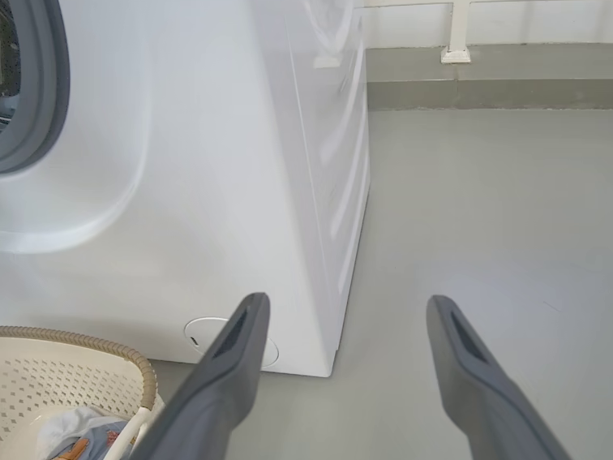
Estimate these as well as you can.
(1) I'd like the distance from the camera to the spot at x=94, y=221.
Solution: 0.359 m.
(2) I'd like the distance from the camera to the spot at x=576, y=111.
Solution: 0.849 m.
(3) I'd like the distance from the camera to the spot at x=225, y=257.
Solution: 0.339 m.
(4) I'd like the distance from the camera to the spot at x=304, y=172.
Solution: 0.304 m.
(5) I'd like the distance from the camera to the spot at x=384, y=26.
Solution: 0.969 m.
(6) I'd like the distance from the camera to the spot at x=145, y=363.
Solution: 0.376 m.
